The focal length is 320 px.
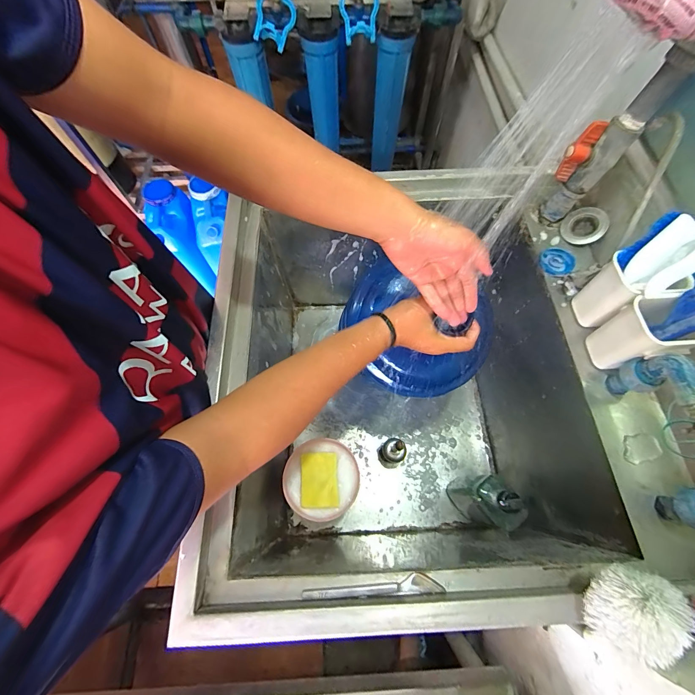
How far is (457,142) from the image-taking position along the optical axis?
1449 millimetres

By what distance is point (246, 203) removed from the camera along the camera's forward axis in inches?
23.65

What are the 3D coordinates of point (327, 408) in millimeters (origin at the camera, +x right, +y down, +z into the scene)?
(-51, 160, 839)

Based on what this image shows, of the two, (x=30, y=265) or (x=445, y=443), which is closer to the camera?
(x=30, y=265)

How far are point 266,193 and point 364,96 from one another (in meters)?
1.59

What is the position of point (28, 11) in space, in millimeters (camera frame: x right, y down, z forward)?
(-179, -188, 180)

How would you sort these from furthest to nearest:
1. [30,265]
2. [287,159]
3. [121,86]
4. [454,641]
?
[454,641]
[287,159]
[121,86]
[30,265]

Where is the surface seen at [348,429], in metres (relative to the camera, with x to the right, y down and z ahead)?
(0.003, 0.210, 0.826)

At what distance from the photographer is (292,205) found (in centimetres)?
32.2

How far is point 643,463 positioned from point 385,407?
0.51m

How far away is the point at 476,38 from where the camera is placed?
40.22 inches

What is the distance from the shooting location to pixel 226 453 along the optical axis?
1.013 ft

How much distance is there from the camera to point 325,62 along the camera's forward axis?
1.03 meters

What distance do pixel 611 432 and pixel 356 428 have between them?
0.52 metres

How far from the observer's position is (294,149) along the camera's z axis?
30.2 cm

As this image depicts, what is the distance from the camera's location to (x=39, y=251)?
0.606ft

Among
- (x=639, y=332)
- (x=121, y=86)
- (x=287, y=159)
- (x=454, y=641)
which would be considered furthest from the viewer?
(x=454, y=641)

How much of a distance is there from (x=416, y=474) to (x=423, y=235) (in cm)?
62.7

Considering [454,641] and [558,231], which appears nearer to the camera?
[558,231]

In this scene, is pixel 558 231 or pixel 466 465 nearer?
pixel 558 231

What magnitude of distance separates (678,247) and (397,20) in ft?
3.35

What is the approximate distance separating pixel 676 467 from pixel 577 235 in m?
0.40

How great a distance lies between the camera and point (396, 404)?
0.85m
